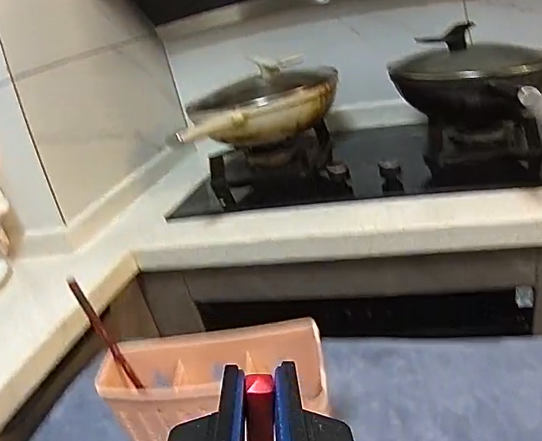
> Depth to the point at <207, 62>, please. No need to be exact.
130 centimeters.
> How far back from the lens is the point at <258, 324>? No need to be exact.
88 centimeters.
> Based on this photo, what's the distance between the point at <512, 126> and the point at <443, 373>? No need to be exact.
60 centimeters.
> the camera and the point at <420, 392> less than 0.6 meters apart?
Yes.
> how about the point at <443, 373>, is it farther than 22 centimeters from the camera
Yes.
